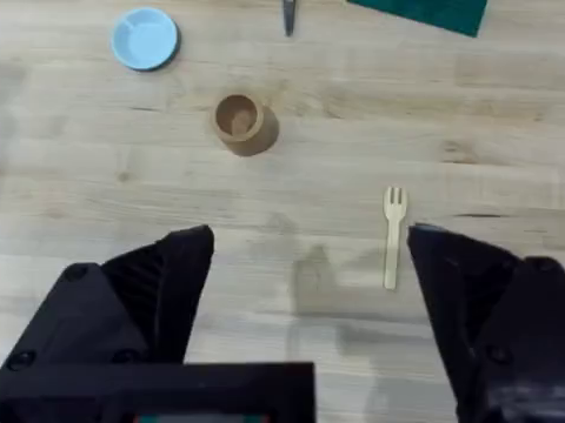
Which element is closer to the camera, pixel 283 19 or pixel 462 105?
pixel 462 105

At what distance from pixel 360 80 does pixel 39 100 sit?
386mm

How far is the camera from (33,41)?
0.546 metres

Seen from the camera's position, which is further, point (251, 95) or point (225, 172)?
point (225, 172)

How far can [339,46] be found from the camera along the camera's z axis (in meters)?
0.506

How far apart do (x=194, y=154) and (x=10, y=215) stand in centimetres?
22.6

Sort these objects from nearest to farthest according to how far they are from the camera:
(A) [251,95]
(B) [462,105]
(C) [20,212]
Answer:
(A) [251,95]
(B) [462,105]
(C) [20,212]

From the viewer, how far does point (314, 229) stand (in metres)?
0.480

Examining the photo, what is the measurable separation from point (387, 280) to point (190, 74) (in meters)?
0.333

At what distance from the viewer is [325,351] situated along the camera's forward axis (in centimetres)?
46.1

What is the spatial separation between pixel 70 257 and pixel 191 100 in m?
0.228

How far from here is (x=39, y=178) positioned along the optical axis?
52.1cm

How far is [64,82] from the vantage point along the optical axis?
535mm

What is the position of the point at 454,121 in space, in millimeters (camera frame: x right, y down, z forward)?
(197, -103, 480)

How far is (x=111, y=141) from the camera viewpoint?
519 mm

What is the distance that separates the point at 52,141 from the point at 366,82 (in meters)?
0.378

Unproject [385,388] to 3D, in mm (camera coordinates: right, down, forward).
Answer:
(109, 187, 450)

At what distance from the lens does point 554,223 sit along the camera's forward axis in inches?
17.86

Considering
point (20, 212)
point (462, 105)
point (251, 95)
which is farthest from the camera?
point (20, 212)

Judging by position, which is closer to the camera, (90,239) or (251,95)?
(251,95)

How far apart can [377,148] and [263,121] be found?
0.136 metres

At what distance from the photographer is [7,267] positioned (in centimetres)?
51.0

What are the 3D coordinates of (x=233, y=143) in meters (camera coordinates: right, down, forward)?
(-0.051, -0.071, 0.453)
